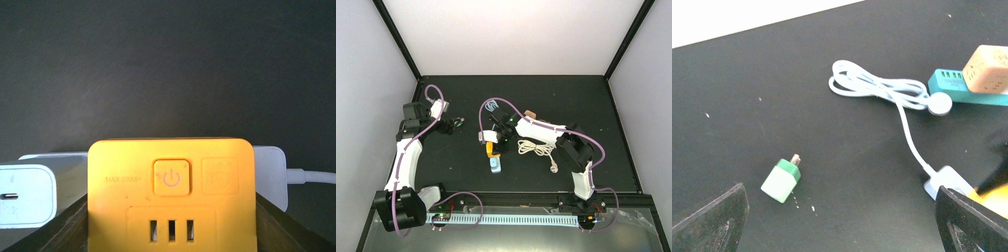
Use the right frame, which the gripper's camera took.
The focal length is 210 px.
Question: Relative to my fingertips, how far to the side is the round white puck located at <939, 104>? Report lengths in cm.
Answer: right 16 cm

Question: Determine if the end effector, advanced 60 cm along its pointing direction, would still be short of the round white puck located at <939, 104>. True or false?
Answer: false

